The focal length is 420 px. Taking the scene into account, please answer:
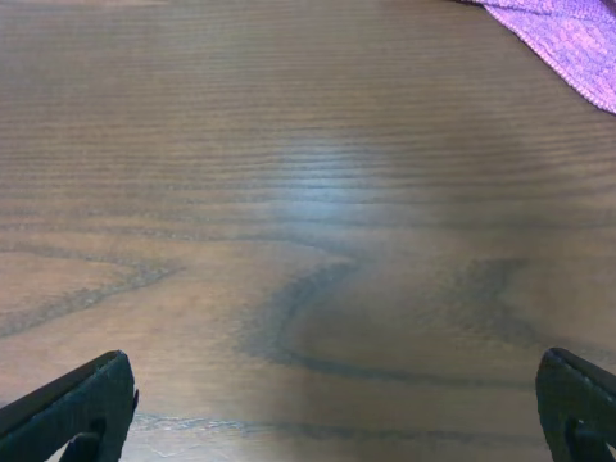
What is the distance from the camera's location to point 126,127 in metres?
0.228

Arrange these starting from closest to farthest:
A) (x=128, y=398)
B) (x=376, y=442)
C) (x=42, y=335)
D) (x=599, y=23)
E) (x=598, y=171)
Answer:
(x=128, y=398), (x=376, y=442), (x=42, y=335), (x=598, y=171), (x=599, y=23)

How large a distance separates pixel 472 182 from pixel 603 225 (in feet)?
0.212

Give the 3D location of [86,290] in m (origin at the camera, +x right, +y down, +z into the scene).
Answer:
(-0.099, 0.027, 0.191)

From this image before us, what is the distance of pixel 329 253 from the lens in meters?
0.193

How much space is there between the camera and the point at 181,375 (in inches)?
6.86

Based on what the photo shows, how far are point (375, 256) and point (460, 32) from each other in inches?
6.16

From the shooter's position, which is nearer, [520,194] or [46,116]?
[520,194]

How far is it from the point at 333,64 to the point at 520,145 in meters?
0.114

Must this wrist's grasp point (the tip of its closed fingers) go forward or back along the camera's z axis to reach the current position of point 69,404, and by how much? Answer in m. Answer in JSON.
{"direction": "back", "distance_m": 0.017}

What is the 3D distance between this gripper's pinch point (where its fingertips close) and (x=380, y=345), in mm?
86

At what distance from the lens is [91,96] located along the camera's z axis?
0.238 m

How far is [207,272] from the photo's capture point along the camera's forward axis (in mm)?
192

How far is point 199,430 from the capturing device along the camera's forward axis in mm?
165

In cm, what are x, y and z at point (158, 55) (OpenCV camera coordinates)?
(-8.8, -10.4, 24.9)

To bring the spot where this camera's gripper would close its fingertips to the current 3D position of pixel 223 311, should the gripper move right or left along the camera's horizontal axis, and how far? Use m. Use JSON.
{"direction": "left", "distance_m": 0.041}

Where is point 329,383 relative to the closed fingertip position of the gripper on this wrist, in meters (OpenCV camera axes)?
(0.004, 0.028, 0.075)

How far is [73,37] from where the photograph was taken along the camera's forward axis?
0.845 feet

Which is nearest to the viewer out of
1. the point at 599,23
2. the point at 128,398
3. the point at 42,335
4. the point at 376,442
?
the point at 128,398

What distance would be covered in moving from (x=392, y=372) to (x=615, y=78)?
20.4cm

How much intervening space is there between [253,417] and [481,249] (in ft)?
0.407

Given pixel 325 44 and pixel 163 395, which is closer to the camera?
pixel 163 395

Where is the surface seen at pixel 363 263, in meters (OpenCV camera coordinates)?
(0.026, 0.015, 0.190)

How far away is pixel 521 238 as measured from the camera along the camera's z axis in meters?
0.192

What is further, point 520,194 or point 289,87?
point 289,87

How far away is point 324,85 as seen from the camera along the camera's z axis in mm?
235

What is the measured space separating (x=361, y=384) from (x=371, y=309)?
0.031 meters
